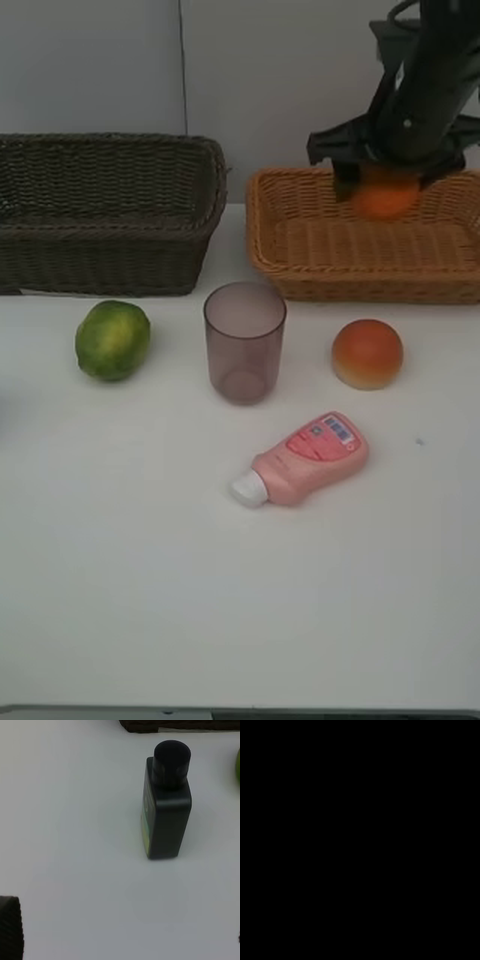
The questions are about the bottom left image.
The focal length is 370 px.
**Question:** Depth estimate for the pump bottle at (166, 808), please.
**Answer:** 33.6 centimeters

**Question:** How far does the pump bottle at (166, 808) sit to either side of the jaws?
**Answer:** Right by 3.8 centimeters

